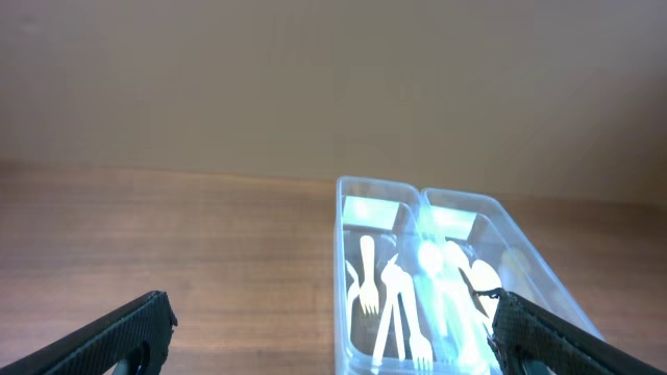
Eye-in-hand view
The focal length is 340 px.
- the fork seen at (369, 297) approach-axis distance ahead of gripper: 275 mm.
- the fork seen at (369, 297) lateral offset from jaws: Right 48 mm.
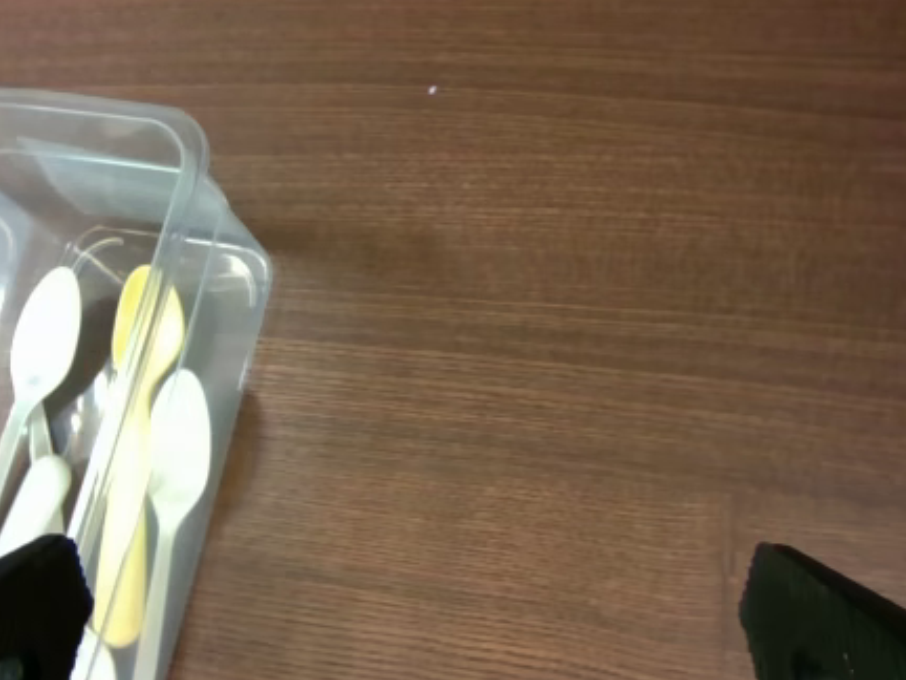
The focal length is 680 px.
- the container seen at (38, 181) approach-axis distance ahead of gripper: 223 mm.
- the spoon seen at (53, 307) lateral offset from jaws: Left 163 mm.
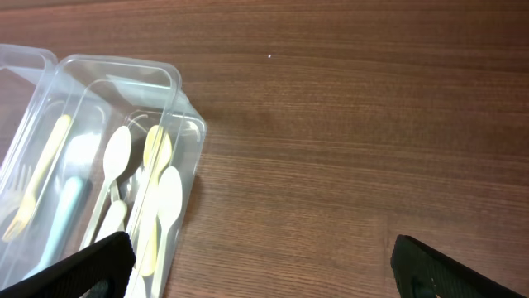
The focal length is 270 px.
- the container seen at (112, 92) approach-axis distance ahead of gripper: 223 mm.
- the fork seen at (13, 193) lateral offset from jaws: Left 231 mm.
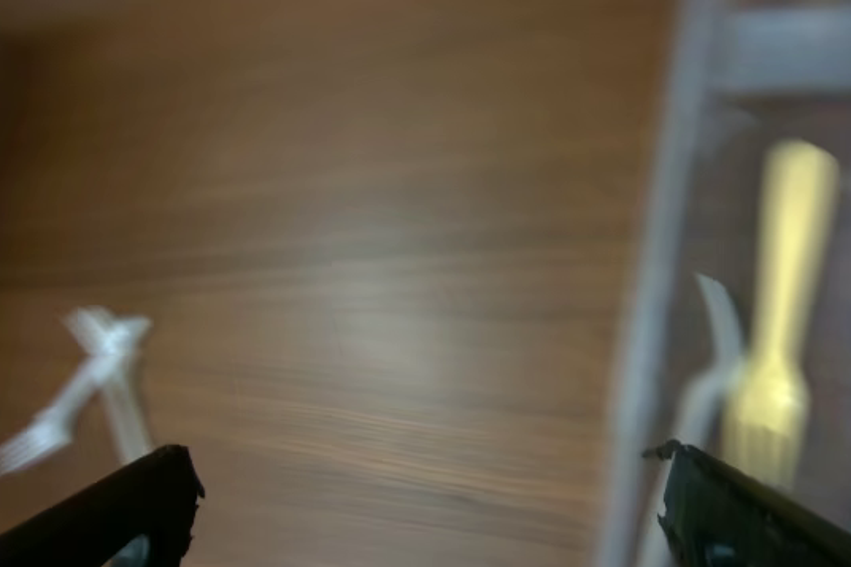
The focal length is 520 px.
- the yellow utensil seen at (767, 405) approach-axis distance ahead of gripper: 121 mm.
- the yellow utensil seen at (767, 405) lateral offset from jaws: Right 157 mm.
